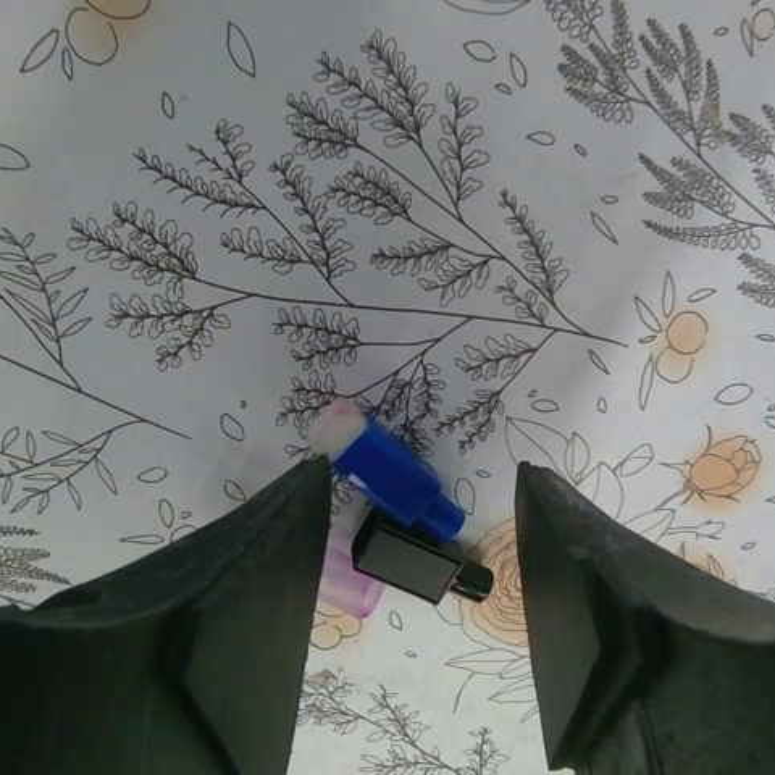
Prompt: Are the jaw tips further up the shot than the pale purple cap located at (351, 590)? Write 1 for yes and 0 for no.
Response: 1

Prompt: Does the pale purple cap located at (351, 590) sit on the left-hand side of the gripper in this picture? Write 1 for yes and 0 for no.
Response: 1

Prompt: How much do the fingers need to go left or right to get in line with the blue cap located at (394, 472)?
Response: 0.005 meters to the left

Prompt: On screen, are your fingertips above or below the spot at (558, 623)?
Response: Above

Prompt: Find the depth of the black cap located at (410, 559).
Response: About 0.155 meters

